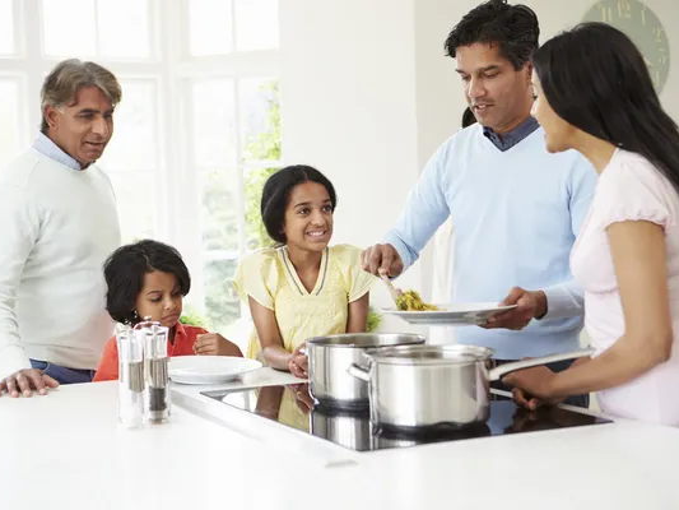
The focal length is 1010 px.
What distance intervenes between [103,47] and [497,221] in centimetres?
363

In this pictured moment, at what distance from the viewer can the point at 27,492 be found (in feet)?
4.61

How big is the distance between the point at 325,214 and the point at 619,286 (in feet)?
4.37

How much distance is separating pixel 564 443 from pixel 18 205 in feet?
5.80

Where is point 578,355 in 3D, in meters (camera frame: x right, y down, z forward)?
(0.42, 0.18, 1.77)

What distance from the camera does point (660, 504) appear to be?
1.23 meters

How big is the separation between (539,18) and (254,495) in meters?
3.91

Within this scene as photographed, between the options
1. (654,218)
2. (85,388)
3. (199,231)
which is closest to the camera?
(654,218)

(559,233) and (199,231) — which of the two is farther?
(199,231)

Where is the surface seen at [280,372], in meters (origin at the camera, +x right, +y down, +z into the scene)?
(-0.15, 0.30, 2.55)

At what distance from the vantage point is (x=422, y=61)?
178 inches

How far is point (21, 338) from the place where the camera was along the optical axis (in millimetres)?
2816

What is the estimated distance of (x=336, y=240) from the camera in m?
4.87

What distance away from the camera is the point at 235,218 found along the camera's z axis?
5612 millimetres

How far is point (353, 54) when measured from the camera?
4.75 metres

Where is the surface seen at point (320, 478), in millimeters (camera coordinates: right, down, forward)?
(-26, 307, 1393)

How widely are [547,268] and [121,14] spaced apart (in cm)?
379

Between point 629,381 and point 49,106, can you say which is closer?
point 629,381

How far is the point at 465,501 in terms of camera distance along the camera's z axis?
126 centimetres

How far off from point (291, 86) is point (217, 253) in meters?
1.12

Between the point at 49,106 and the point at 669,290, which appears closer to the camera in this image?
the point at 669,290

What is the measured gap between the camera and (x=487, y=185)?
248cm

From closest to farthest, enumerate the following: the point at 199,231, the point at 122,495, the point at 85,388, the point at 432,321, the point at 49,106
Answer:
1. the point at 122,495
2. the point at 432,321
3. the point at 85,388
4. the point at 49,106
5. the point at 199,231
